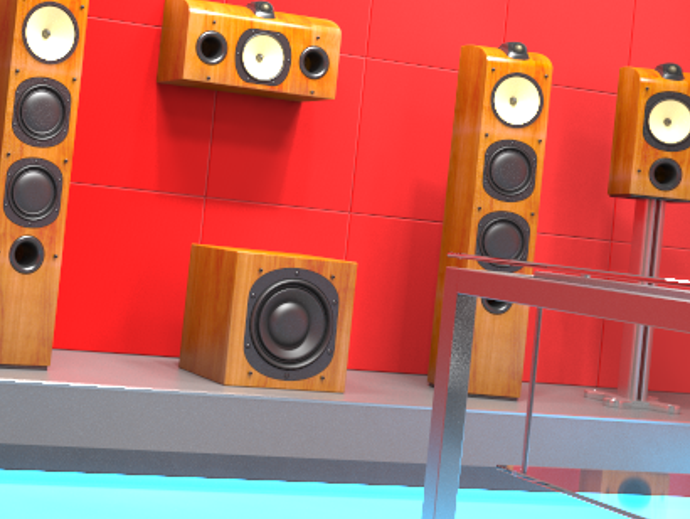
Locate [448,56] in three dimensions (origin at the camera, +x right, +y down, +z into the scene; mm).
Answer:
(336, -665, 4940)

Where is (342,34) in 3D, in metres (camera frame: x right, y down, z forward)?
(-0.01, -0.72, 4.76)

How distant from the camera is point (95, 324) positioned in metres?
4.46

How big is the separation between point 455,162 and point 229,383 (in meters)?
1.07

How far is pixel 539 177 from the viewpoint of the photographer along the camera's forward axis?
4478mm

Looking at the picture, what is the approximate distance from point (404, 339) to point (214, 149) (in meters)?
0.91

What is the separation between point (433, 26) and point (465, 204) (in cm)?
74

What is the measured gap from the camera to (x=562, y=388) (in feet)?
16.7

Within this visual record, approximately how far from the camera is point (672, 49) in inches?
210

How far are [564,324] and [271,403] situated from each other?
1638 millimetres

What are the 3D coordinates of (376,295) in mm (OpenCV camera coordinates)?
(96, 115, 4881)

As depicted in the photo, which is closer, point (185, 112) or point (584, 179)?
point (185, 112)

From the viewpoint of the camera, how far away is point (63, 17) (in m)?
3.80

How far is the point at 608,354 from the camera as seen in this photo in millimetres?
5295

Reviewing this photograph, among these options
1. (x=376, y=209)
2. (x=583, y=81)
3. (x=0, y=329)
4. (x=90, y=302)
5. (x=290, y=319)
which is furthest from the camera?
(x=583, y=81)

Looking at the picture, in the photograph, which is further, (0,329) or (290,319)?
(290,319)

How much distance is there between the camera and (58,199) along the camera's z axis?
383 cm

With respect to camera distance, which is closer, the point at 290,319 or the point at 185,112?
the point at 290,319

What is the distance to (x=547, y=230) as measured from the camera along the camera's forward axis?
515 centimetres

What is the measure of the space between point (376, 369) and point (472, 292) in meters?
3.42

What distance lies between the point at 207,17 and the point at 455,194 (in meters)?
0.92

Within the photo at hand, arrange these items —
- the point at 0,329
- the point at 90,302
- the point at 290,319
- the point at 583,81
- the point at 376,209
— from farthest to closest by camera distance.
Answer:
1. the point at 583,81
2. the point at 376,209
3. the point at 90,302
4. the point at 290,319
5. the point at 0,329

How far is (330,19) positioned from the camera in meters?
4.74
